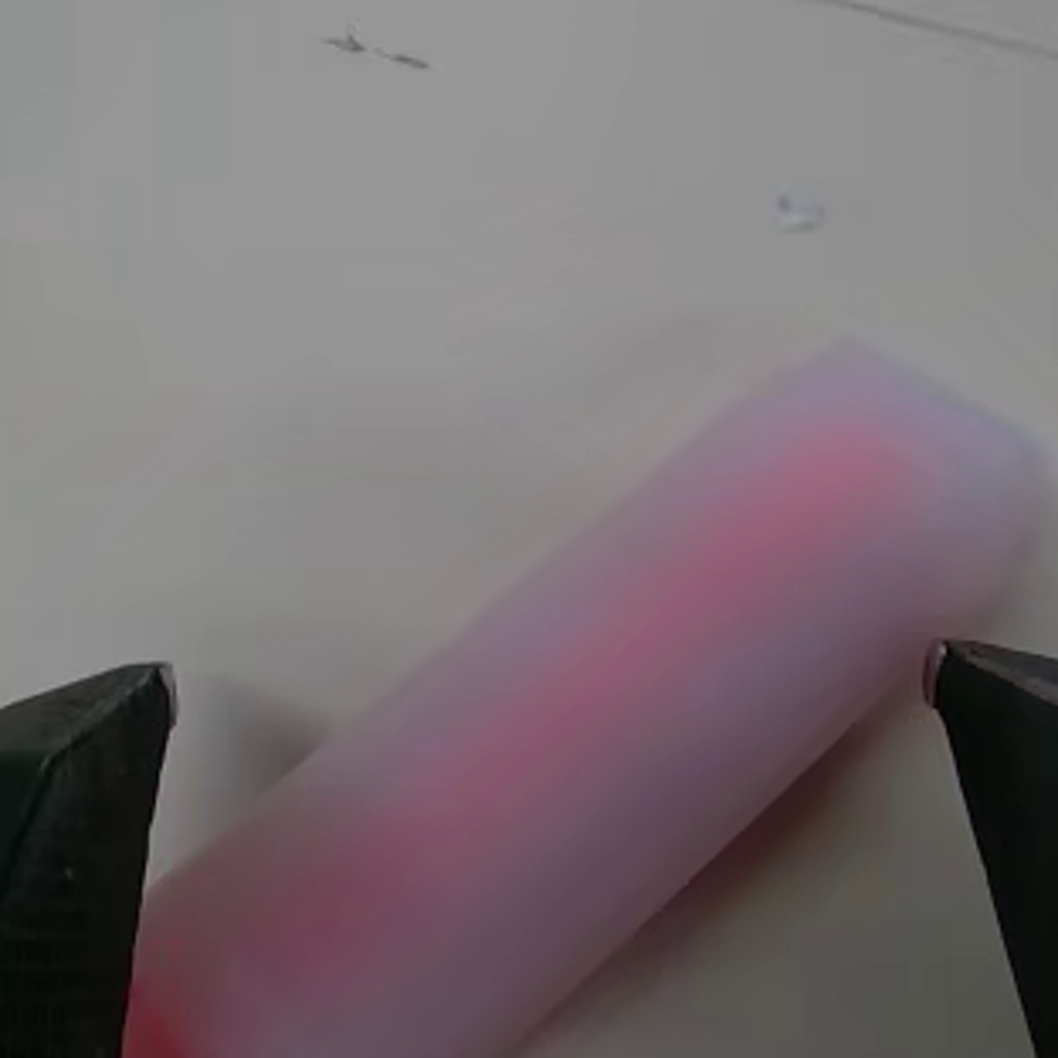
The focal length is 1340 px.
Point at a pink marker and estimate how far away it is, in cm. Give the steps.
Pixel: (350, 957)
Edges: (367, 716), (598, 960)
Size in pixels = sqrt((598 - 367)**2 + (960 - 716)**2) = 336 px
Physical size ~ 2.5 cm
Distance from the camera = focal length * physical size / size in pixels = 1340 * 2.5 / 336 = 10.0 cm
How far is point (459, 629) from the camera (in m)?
0.118
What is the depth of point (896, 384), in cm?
12.2
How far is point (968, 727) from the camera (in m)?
0.096
